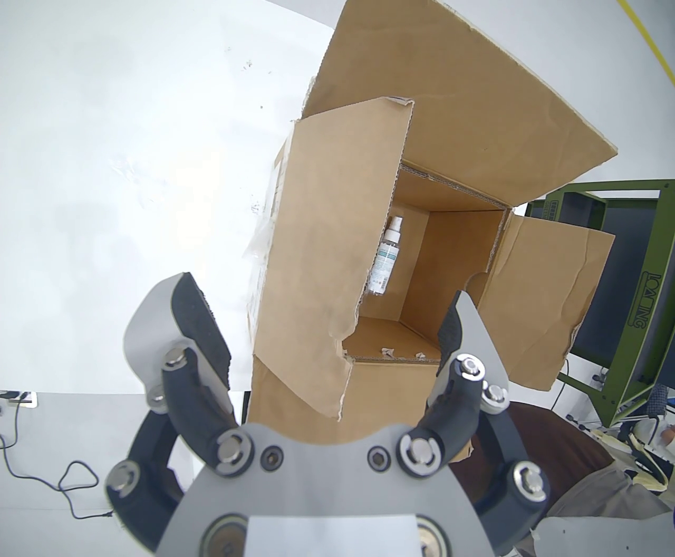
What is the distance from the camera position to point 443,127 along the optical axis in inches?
8.88

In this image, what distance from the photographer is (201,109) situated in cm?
32.4

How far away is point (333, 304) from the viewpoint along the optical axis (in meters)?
0.181

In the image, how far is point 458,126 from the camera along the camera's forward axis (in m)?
0.222

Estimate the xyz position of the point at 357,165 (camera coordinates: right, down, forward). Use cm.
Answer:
(2.0, -7.7, 16.7)

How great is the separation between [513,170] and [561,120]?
0.233ft

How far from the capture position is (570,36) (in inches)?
49.64

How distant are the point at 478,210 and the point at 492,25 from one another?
56.35 inches

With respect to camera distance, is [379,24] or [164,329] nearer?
[164,329]

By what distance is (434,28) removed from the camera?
0.493 ft

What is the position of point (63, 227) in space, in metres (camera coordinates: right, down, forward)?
(-0.344, -0.069, 0.303)

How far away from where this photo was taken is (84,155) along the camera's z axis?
0.961ft

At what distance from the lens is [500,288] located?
35.5 cm

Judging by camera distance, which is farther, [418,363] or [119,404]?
[119,404]

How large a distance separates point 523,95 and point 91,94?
0.465 meters

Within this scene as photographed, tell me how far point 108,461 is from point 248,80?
1.422m

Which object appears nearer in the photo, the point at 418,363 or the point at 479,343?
the point at 479,343

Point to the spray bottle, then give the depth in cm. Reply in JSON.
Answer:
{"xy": [386, 256], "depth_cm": 42.8}
